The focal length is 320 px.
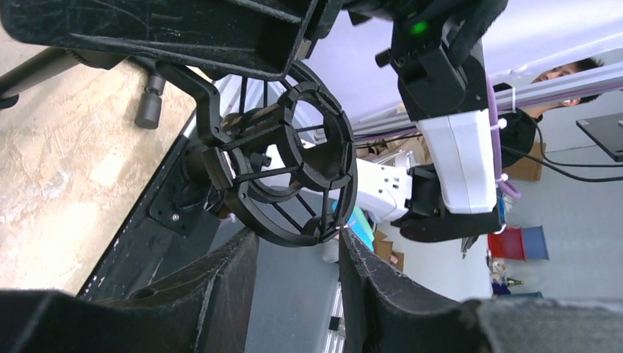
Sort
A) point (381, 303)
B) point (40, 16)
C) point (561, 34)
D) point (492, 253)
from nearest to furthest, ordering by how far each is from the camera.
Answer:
point (381, 303), point (40, 16), point (561, 34), point (492, 253)

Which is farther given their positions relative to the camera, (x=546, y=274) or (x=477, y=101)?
(x=546, y=274)

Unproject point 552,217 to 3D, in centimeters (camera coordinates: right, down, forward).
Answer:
(176.2, 28.3, 232.6)

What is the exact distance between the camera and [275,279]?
1.941ft

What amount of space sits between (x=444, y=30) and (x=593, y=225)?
273.8 centimetres

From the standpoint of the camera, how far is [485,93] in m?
0.225

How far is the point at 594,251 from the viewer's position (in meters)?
2.097

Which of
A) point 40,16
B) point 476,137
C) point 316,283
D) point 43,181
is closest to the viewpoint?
point 40,16

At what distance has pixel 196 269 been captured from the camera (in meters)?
0.090

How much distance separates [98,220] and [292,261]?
0.364 m

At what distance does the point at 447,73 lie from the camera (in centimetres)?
19.8

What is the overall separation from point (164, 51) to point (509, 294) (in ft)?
8.993

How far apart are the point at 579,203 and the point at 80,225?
291.1 cm

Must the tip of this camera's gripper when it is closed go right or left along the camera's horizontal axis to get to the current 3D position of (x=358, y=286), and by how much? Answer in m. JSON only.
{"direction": "right", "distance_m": 0.019}

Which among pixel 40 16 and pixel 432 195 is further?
pixel 432 195

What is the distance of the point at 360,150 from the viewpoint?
33.90 inches

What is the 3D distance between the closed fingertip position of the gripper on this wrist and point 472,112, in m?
0.175

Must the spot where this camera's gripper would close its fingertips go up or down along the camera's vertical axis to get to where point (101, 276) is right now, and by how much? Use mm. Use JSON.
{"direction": "down", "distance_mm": 86}

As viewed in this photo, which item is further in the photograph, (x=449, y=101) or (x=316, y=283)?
(x=316, y=283)

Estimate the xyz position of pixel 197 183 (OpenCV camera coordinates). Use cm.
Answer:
(-17.5, 0.6, 46.2)

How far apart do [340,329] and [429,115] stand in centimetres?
61.9

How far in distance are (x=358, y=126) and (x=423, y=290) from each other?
2.175 feet

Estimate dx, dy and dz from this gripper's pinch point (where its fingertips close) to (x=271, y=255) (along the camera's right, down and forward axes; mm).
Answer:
(-76, 118, 442)

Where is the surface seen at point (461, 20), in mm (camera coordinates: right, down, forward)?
(87, -96, 189)

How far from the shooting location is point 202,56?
10.9 cm

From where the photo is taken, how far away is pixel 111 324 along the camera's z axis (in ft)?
0.137

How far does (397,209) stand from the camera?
0.396m
